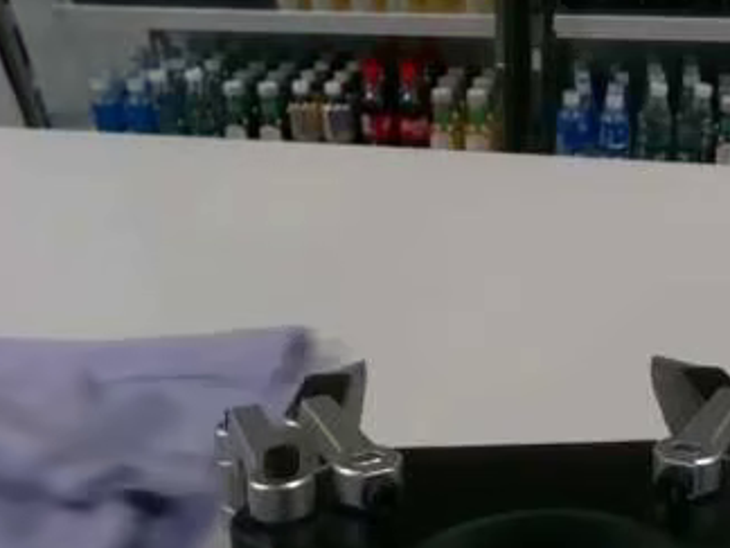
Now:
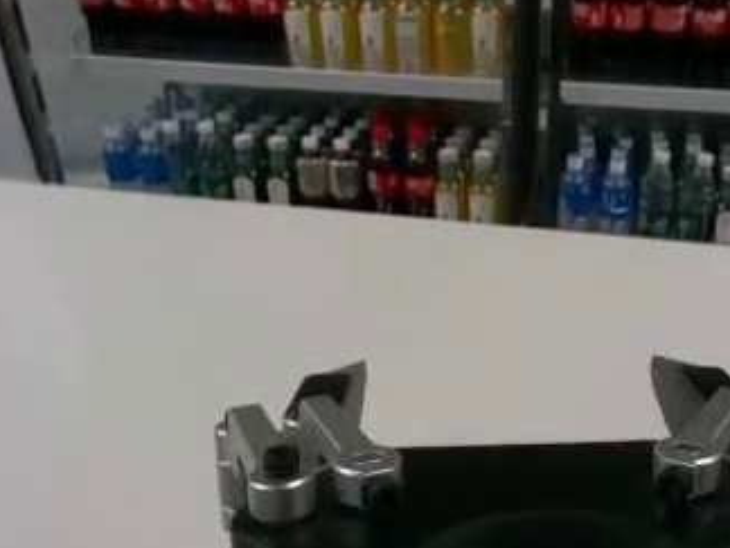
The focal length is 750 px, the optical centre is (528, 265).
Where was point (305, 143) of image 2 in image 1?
[296, 88]
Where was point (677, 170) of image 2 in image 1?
[674, 103]
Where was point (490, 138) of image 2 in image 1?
[483, 77]
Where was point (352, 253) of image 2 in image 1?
[344, 185]
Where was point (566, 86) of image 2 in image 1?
[559, 20]
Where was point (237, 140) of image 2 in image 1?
[227, 88]
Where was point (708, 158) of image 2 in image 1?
[706, 90]
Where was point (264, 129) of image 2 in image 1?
[254, 76]
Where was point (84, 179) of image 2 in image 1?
[74, 133]
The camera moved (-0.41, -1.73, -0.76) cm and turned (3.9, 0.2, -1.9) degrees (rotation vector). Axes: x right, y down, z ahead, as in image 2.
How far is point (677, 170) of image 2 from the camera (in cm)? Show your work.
Same point in image 1: (674, 103)
Lens distortion: small
With the camera's turn undone = (674, 103) rotated by (-3.9, -0.2, 1.9) degrees = (674, 161)
Shift in y = 161 − 170 = -9 px, too small to triangulate
Depth ≈ 145.8 cm
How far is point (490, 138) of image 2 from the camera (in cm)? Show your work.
Same point in image 1: (483, 77)
Lens distortion: small
With the camera's turn undone = (483, 77) rotated by (-3.9, -0.2, 1.9) degrees = (486, 129)
Shift in y = 129 − 138 = -9 px, too small to triangulate
Depth ≈ 155.5 cm
